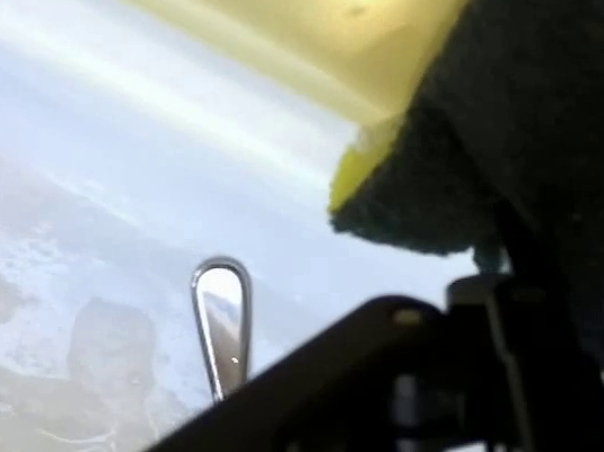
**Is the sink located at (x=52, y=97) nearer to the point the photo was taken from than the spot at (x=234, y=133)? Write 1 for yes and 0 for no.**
0

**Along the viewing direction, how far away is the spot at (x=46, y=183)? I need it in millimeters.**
354 mm

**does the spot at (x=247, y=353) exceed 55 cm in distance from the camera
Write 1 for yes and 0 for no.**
0

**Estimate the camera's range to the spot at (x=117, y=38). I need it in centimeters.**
18.9 cm

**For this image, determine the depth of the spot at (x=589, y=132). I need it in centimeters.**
12.5 cm

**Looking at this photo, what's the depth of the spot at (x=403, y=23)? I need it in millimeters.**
160 mm

